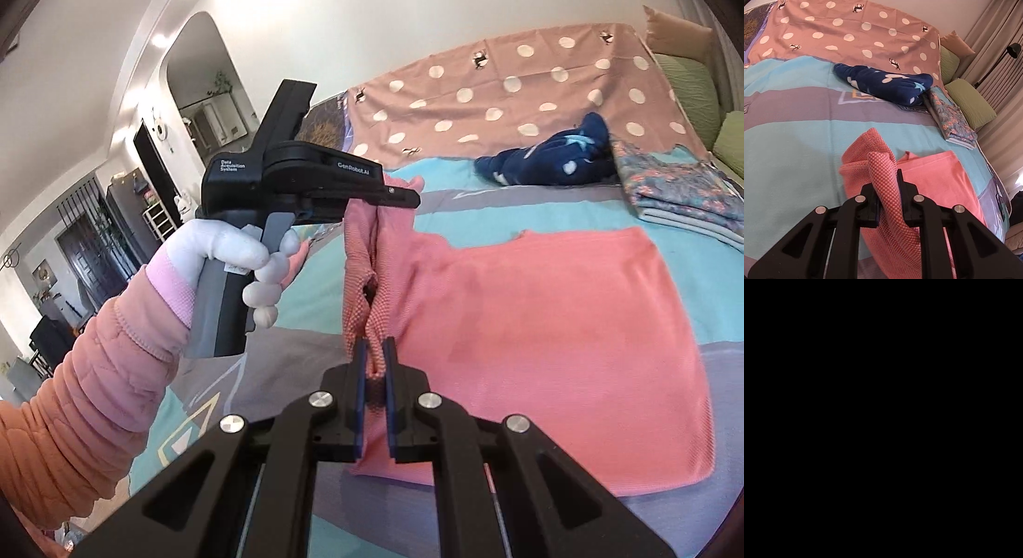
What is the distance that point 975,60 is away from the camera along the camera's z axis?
3.242 feet

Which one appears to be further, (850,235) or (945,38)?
(945,38)

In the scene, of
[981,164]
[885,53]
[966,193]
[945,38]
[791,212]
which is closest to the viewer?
[791,212]

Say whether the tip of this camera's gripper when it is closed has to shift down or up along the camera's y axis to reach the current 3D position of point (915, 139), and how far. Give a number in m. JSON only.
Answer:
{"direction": "up", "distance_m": 0.035}

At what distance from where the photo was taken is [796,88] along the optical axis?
29.2 cm

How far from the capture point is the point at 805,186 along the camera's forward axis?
0.161 meters

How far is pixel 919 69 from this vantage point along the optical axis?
2.785ft

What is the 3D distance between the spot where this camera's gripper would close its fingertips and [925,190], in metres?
0.142

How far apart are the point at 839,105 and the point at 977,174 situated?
460mm

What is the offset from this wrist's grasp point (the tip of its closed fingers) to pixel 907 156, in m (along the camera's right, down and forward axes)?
(0.043, 0.001, 0.137)

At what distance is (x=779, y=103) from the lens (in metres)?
0.232

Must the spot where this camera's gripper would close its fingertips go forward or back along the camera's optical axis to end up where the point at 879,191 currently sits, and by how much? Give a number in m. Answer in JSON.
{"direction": "back", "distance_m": 0.051}

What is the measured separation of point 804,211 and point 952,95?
1301mm

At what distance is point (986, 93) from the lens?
951 millimetres

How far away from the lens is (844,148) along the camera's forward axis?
0.746ft

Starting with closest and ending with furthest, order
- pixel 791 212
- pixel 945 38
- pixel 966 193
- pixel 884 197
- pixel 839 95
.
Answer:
pixel 884 197 → pixel 791 212 → pixel 966 193 → pixel 839 95 → pixel 945 38

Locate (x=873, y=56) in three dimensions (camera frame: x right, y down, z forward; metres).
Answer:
(-0.062, -0.468, 0.638)

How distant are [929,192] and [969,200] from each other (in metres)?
0.131

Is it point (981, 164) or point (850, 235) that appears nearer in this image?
point (850, 235)

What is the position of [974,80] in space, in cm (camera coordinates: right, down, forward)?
(98.5, -65.5, 107.6)

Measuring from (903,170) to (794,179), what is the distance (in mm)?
193

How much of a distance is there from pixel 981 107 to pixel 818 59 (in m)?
1.201

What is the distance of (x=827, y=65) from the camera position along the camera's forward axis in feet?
1.534

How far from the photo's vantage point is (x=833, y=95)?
31.4cm

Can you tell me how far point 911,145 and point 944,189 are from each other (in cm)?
12.7

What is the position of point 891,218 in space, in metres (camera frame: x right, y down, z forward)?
(0.004, 0.049, 0.072)

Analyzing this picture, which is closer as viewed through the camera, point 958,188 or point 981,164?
point 958,188
